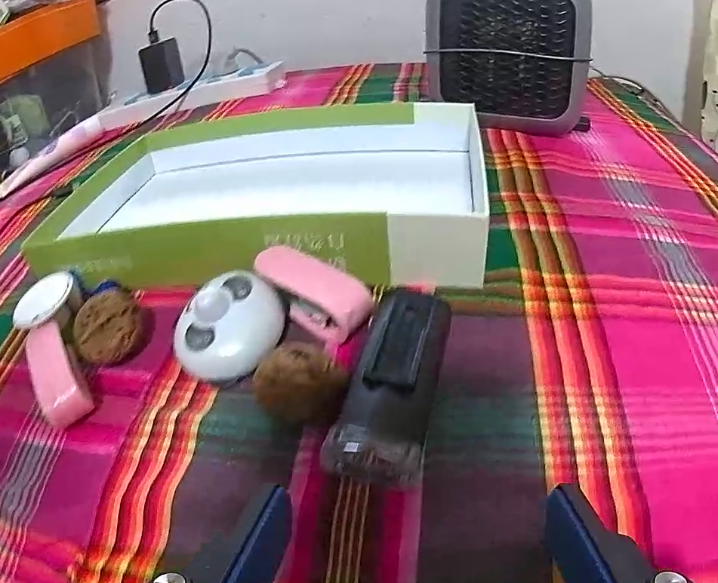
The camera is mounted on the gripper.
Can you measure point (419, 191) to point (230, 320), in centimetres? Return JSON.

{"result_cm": 13.8}

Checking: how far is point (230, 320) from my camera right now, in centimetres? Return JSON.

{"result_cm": 16.2}

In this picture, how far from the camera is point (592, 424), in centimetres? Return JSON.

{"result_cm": 13.0}

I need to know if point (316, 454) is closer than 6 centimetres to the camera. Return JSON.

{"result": false}

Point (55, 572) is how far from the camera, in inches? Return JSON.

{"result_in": 4.2}

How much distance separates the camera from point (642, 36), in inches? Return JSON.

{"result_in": 20.1}

